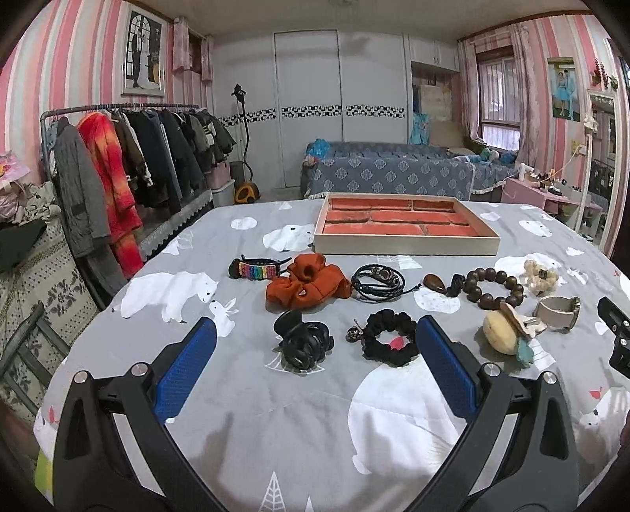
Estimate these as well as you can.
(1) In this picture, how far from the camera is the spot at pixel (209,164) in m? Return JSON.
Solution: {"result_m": 2.10}
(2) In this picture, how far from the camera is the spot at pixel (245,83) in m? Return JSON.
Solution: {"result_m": 2.87}
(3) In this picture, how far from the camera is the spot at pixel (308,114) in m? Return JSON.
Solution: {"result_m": 3.15}
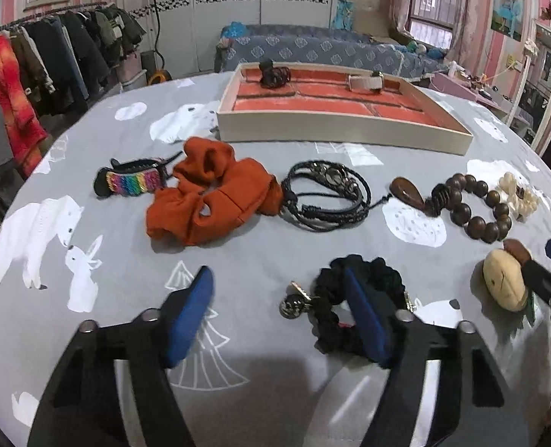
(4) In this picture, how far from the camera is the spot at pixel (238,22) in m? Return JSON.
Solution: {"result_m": 2.06}
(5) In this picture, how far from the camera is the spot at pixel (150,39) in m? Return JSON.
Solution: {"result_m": 2.08}
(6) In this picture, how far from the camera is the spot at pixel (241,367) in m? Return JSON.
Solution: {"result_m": 0.10}
